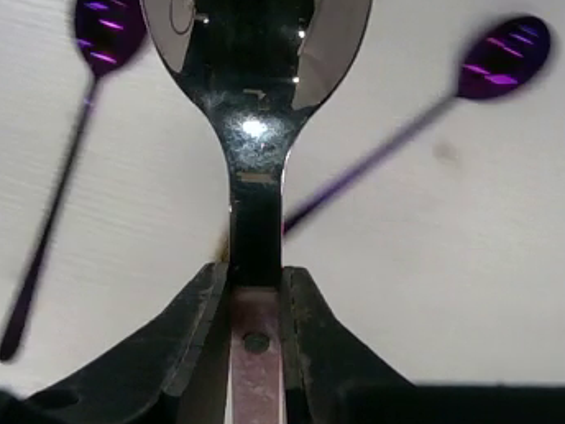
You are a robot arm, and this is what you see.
- distance camera the spot at column 199, row 45
No need to be exact. Don't use digits.
- twelve centimetres
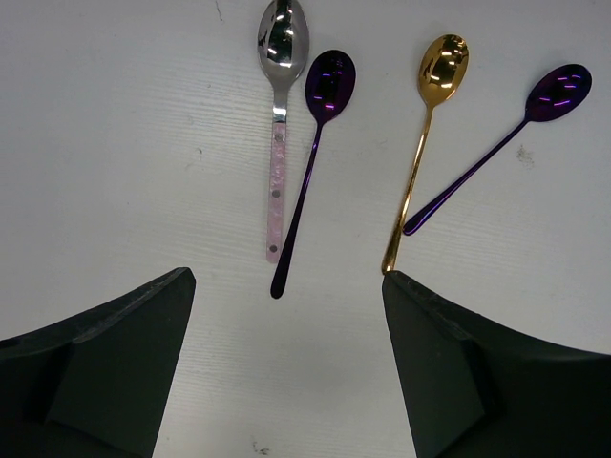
- distance camera the spot at column 164, row 203
No need to be exact. Don't use digits.
- thirty-one centimetres
